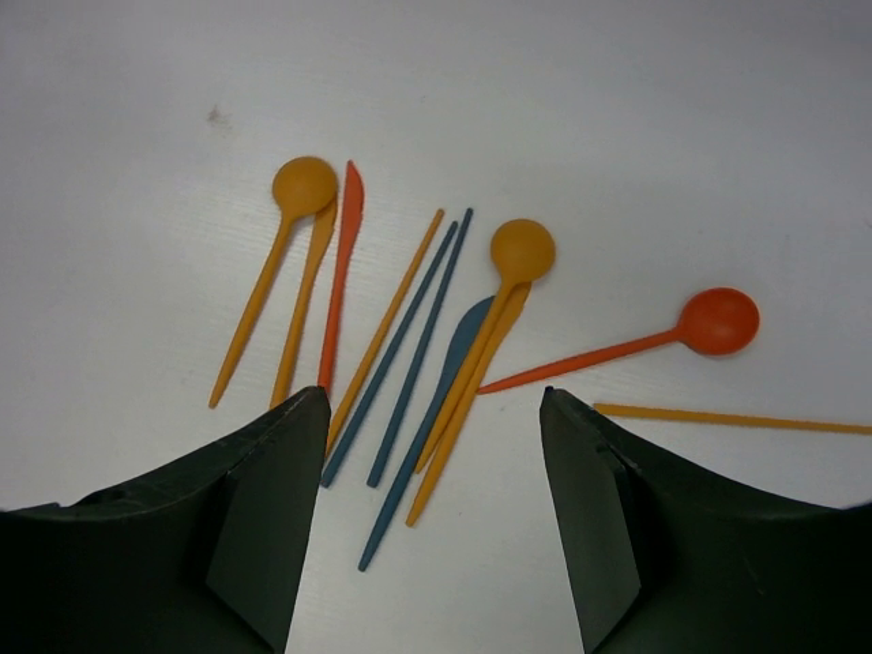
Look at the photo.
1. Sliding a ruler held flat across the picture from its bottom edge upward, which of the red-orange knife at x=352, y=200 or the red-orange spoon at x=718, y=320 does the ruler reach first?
The red-orange spoon
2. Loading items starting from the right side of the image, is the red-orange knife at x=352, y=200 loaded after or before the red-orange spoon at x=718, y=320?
After
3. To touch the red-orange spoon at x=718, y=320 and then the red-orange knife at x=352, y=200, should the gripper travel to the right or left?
Left
